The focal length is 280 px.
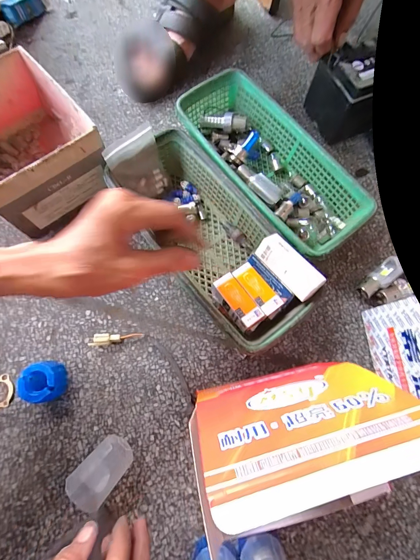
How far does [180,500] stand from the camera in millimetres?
316

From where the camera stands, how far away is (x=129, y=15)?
0.581 meters

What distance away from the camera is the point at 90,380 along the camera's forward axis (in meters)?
0.346

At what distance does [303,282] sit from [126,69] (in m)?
0.473

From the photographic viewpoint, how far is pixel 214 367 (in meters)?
0.355

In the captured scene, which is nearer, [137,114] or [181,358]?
[181,358]

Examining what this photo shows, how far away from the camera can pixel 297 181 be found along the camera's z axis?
420 mm

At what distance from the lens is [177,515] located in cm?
31.2

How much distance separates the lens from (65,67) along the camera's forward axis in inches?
19.83

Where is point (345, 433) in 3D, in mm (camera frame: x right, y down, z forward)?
(78, 89, 163)

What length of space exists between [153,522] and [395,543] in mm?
270

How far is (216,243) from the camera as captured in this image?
15.65 inches

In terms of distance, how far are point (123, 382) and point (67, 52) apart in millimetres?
592

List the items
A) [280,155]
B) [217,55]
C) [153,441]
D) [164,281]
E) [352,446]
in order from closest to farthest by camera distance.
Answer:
[352,446] → [153,441] → [164,281] → [280,155] → [217,55]

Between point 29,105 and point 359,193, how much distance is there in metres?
0.480

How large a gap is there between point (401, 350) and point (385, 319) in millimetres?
39

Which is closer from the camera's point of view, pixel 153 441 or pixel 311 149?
pixel 153 441

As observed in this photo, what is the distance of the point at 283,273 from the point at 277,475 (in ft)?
0.673

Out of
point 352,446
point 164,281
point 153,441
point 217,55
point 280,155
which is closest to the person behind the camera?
point 352,446

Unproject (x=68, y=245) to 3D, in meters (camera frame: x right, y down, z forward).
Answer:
(-0.100, -0.024, 0.200)

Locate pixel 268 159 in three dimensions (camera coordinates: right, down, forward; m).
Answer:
(0.092, -0.189, 0.446)

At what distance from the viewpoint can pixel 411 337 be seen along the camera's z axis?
0.971 ft

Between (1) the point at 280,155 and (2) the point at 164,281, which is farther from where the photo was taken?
(1) the point at 280,155
